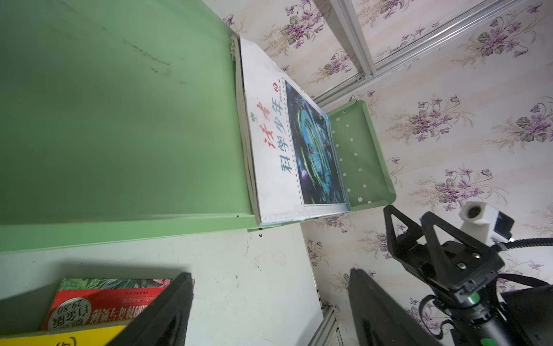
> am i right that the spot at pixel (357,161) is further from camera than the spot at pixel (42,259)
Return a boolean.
True
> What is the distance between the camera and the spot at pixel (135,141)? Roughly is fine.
~4 inches
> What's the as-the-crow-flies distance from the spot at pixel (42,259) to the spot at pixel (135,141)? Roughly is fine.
~11 inches
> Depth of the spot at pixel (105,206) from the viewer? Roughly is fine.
~4 inches
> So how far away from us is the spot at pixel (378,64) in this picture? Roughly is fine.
~25 inches
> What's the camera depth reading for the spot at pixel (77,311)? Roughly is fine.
~9 inches
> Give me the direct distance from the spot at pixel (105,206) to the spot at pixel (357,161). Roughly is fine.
~15 inches
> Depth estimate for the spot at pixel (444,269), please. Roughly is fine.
~10 inches
